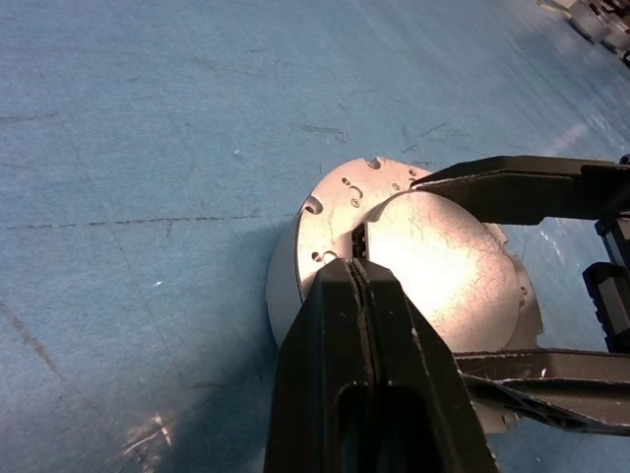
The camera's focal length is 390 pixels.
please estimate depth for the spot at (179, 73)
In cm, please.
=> Around 17.9 centimeters
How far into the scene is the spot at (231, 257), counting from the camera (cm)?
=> Around 14.0 centimeters
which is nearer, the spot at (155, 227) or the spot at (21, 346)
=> The spot at (21, 346)
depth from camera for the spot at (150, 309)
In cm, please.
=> Around 11.7 centimeters
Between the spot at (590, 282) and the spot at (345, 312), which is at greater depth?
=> The spot at (590, 282)
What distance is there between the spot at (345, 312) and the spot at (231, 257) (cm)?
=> Around 7.6 centimeters
